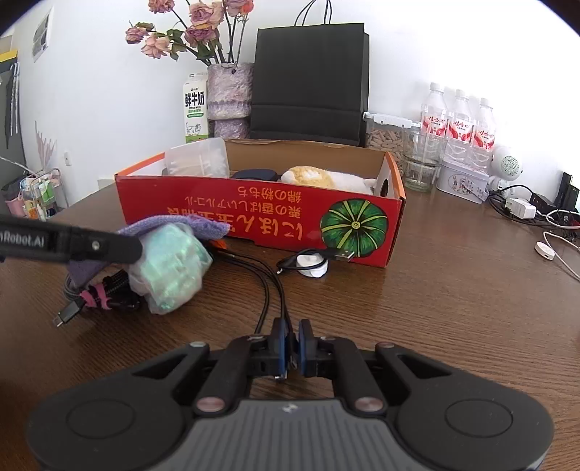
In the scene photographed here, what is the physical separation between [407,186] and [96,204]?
58.4cm

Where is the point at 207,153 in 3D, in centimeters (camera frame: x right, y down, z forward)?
(-11.3, -14.6, 33.0)

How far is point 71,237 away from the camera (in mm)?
101

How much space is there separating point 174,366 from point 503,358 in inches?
8.84

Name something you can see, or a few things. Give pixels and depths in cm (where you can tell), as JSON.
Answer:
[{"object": "white puck", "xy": [311, 262], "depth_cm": 23.9}, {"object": "box", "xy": [260, 218], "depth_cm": 25.2}, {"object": "black paper bag", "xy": [308, 83], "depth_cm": 48.0}, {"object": "pouch", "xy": [173, 228], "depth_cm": 17.6}, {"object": "black multi-plug cable", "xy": [280, 290]}, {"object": "milk carton", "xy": [195, 107], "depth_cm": 61.0}]

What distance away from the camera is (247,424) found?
49mm

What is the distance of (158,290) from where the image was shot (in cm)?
16.0

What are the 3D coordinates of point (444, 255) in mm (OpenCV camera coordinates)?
(175, -7, 275)

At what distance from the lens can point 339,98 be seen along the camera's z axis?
472 millimetres

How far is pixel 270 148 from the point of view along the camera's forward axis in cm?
43.5

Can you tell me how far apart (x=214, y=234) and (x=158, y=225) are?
0.163ft

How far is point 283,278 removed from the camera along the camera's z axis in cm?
23.5

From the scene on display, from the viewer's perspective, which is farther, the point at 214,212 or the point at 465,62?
the point at 465,62

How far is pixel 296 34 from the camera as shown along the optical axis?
429 mm

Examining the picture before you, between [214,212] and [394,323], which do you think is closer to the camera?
[394,323]

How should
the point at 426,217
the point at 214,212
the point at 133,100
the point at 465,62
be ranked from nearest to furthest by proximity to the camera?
the point at 214,212 → the point at 426,217 → the point at 465,62 → the point at 133,100

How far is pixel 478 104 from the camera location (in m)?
0.428

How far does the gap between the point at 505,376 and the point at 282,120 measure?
60.0 centimetres
